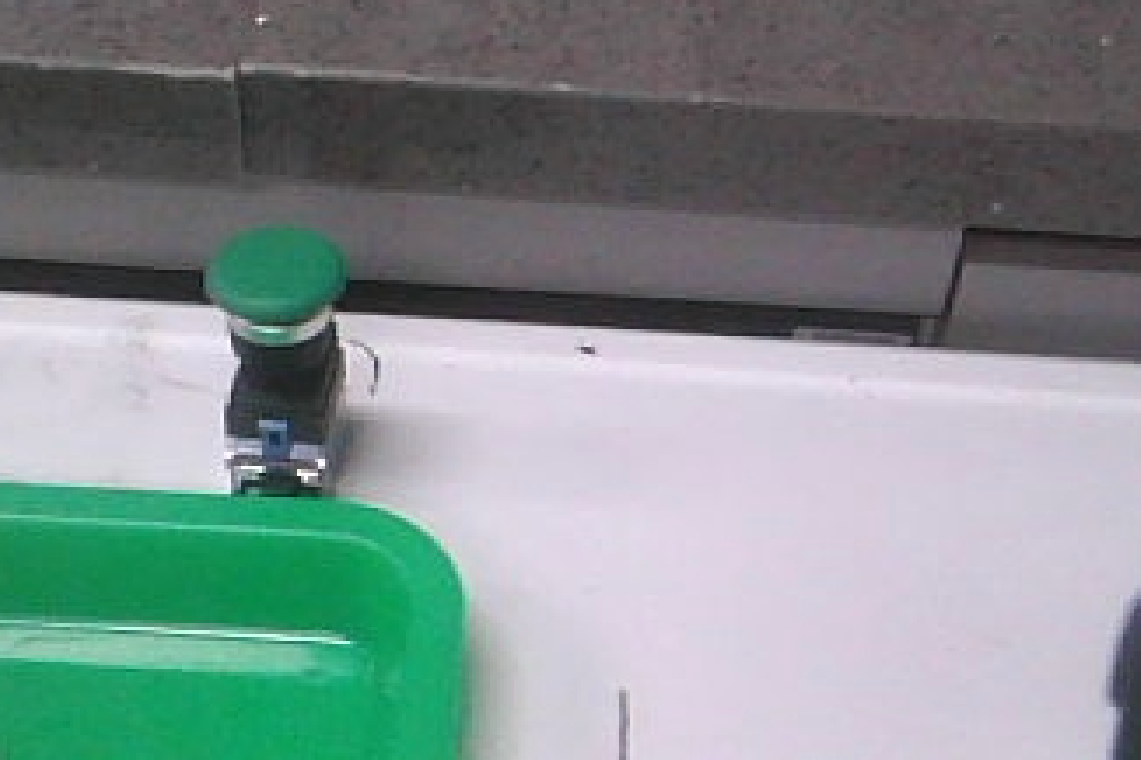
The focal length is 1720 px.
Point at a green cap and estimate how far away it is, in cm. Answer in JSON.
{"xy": [281, 274], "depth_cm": 46.7}
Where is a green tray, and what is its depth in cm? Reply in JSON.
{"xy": [211, 688], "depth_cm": 45.0}
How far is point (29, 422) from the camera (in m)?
0.530
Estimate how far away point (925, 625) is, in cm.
47.7
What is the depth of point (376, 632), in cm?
45.6
